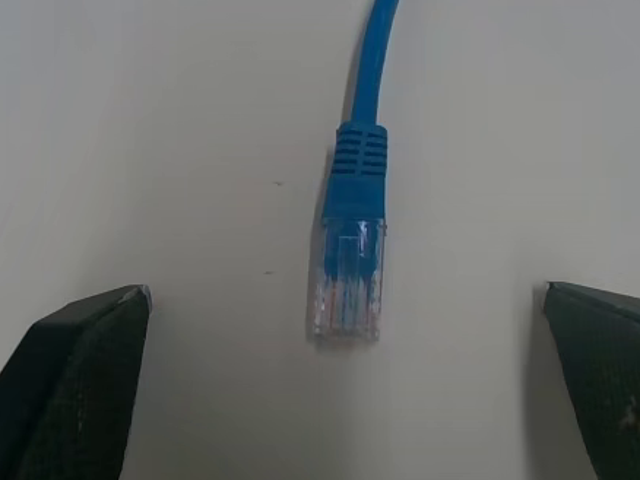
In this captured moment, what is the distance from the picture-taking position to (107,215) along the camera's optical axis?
0.367ft

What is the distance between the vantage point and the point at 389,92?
0.397 ft

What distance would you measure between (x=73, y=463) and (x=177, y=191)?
2.36 inches

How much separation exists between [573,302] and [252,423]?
5.5 cm

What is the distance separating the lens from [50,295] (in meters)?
0.104

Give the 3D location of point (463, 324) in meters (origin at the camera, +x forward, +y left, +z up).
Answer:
(0.104, -0.026, -0.015)

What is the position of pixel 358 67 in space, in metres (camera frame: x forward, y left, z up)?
(0.119, -0.008, 0.035)

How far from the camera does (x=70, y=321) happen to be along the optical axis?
76mm

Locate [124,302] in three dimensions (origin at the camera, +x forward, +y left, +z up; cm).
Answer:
(9.1, 3.1, -1.0)

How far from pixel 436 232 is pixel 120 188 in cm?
6.3

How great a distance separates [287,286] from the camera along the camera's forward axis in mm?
106

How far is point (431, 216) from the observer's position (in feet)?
0.368

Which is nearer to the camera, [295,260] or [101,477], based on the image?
[101,477]

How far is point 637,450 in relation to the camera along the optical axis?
0.073 metres

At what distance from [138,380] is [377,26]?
85 millimetres

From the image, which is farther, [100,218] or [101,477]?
[100,218]

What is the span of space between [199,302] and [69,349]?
0.037 m

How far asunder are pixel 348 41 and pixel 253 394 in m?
0.077

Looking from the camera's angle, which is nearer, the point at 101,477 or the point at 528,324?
the point at 101,477

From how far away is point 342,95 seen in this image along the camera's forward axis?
0.396 feet

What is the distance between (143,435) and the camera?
0.304 ft
